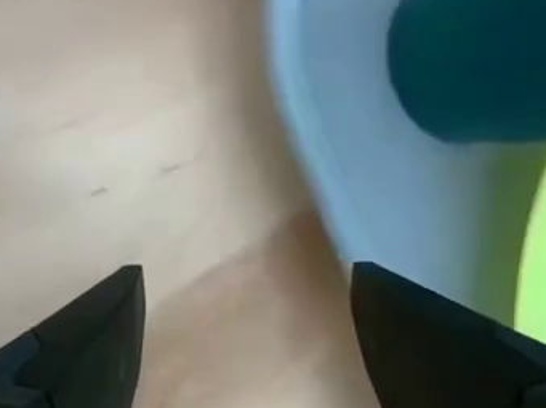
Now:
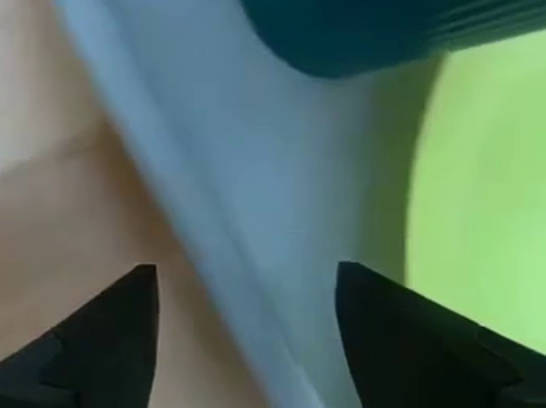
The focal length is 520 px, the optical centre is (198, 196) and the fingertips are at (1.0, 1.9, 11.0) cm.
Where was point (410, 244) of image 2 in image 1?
[520, 313]
